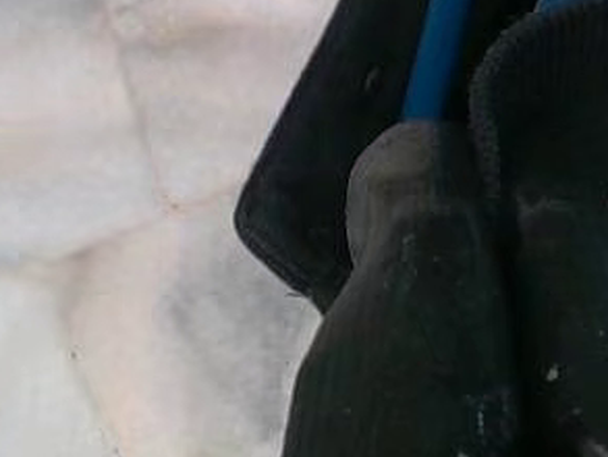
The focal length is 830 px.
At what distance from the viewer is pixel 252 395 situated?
715mm

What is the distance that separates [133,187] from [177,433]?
0.21 meters

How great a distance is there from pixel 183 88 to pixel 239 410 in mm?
282

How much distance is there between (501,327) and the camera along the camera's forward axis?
6.3 centimetres

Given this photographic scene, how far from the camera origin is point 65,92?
78.0 cm

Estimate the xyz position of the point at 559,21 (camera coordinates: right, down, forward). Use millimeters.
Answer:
(22, -18, 69)

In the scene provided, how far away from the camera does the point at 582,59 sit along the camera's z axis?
0.07m

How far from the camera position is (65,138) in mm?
774

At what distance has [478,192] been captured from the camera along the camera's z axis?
74 mm

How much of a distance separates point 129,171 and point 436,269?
71.6cm

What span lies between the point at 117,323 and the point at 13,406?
0.11 m

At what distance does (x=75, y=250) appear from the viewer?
75.8 cm

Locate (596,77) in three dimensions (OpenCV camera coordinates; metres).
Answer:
(0.027, -0.014, 0.073)

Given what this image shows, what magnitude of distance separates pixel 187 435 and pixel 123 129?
0.27 m

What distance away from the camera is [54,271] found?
29.85 inches

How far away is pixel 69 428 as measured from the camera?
738 mm

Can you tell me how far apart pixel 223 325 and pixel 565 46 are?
66.9 centimetres

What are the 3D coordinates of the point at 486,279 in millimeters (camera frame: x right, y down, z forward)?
(14, 4, 65)
